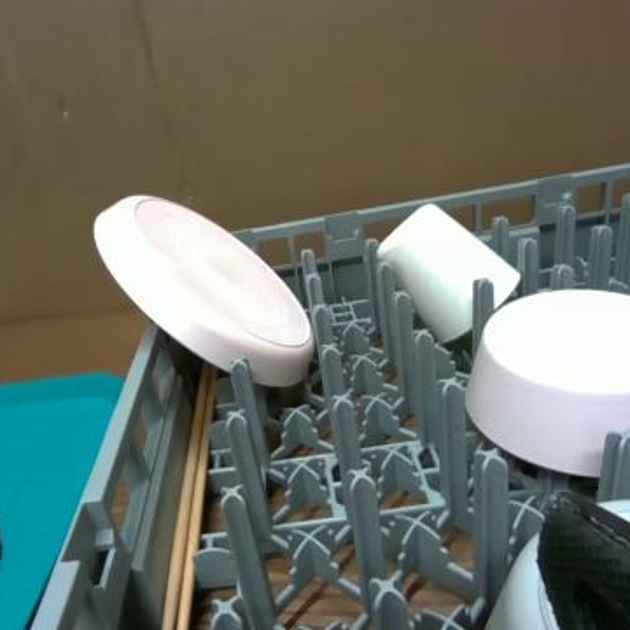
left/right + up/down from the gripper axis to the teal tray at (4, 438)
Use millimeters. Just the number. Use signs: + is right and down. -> [-214, 211]
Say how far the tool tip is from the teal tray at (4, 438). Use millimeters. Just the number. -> 425
